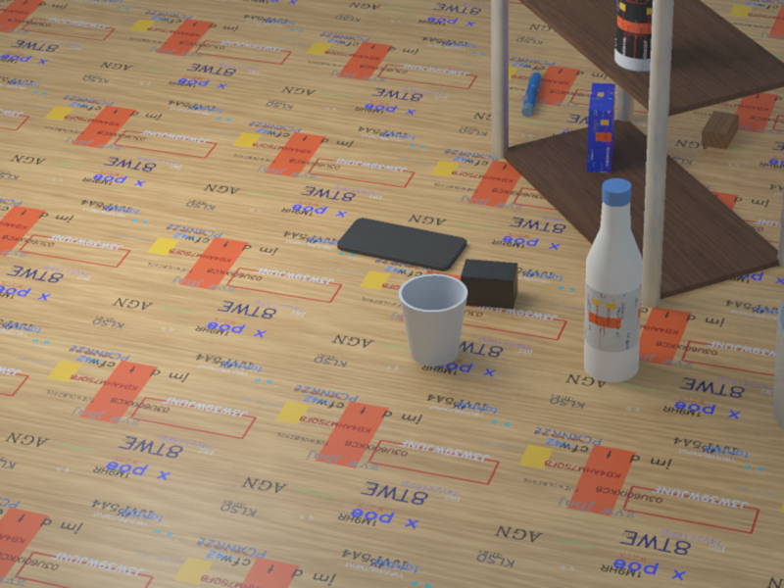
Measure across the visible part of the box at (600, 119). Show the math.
Actual size ≈ 11.1 cm
Edge pixels: (599, 171), (602, 83)
Size in pixels = √((602 − 599)² + (171 − 83)²) = 88 px
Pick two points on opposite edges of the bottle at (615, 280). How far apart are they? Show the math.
Actual size ≈ 5.8 cm
Edge pixels: (586, 279), (641, 281)
Size in pixels = √((641 − 586)² + (281 − 279)²) = 55 px
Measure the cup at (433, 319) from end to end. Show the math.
Actual size ≈ 10.2 cm
Edge pixels: (433, 274), (433, 366)
Size in pixels = 366 − 274 = 92 px
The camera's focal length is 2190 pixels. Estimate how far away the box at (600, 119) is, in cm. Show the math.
Distance = focal length × actual size ÷ size in pixels = 2190 × 11.1 ÷ 88 = 276.2 cm
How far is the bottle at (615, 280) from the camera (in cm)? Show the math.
Distance = focal length × actual size ÷ size in pixels = 2190 × 5.8 ÷ 55 = 230.9 cm
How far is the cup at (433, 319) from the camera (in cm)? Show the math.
Distance = focal length × actual size ÷ size in pixels = 2190 × 10.2 ÷ 92 = 242.8 cm
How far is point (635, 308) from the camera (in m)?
2.342
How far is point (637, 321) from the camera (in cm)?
235.6
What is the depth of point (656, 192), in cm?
241.9
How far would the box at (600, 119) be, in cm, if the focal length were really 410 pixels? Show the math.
Distance = focal length × actual size ÷ size in pixels = 410 × 11.1 ÷ 88 = 51.7 cm
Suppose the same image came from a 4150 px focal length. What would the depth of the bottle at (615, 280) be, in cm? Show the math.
Distance = focal length × actual size ÷ size in pixels = 4150 × 5.8 ÷ 55 = 437.6 cm
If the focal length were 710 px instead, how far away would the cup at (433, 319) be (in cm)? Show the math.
Distance = focal length × actual size ÷ size in pixels = 710 × 10.2 ÷ 92 = 78.7 cm
